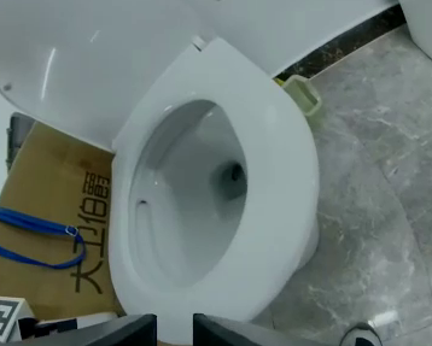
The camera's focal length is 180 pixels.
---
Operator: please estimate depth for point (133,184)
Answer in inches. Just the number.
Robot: 14.3
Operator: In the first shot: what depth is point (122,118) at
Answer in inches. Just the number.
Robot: 15.1
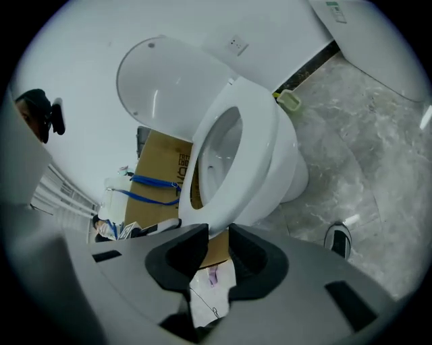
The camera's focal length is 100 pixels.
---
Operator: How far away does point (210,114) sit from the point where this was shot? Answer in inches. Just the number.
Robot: 14.1
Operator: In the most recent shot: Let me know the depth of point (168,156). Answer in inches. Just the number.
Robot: 20.0
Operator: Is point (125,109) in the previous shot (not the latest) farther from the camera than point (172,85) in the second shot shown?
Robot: Yep
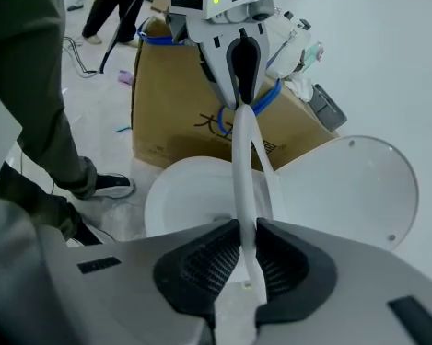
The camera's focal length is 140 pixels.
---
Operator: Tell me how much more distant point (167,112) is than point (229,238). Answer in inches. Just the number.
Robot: 13.2
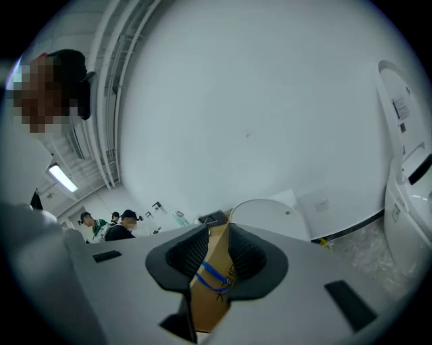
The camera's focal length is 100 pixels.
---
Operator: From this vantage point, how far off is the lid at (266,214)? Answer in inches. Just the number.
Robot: 16.1
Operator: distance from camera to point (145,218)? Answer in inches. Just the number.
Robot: 104.3
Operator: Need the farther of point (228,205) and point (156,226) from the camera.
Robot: point (156,226)
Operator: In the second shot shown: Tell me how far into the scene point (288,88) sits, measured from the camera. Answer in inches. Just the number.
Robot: 18.9
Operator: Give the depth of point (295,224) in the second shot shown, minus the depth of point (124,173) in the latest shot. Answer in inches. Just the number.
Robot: -65.9
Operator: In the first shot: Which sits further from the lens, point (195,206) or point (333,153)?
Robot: point (333,153)
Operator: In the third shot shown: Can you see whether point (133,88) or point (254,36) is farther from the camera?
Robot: point (133,88)
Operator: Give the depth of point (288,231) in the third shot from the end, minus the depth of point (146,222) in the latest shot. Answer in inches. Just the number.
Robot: -87.3
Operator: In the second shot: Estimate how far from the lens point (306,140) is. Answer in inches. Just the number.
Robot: 16.1
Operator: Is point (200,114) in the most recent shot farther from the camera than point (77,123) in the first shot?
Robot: Yep
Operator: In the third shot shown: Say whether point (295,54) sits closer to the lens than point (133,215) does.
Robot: Yep
